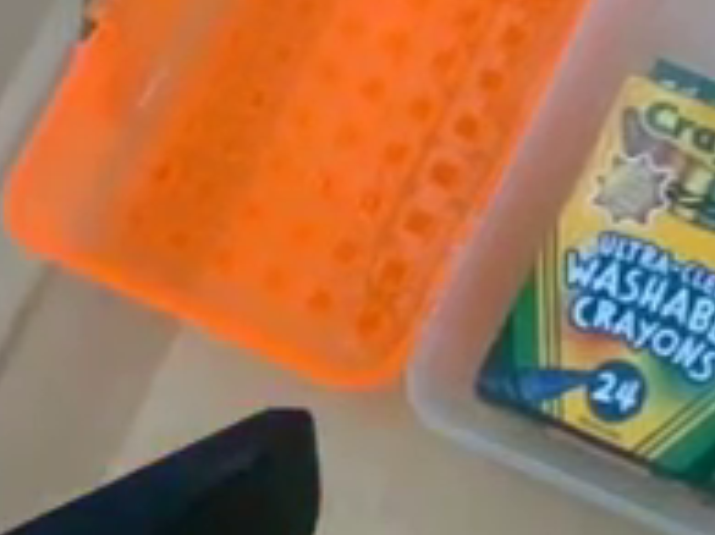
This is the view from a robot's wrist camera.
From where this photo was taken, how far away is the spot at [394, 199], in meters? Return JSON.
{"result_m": 0.375}

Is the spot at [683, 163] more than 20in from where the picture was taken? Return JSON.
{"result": false}

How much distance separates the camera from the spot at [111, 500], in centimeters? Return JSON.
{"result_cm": 9.2}

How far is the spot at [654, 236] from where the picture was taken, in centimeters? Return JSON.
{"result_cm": 30.9}

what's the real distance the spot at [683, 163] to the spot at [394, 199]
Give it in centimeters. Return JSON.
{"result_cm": 9.8}

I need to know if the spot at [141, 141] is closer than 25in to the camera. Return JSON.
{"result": true}

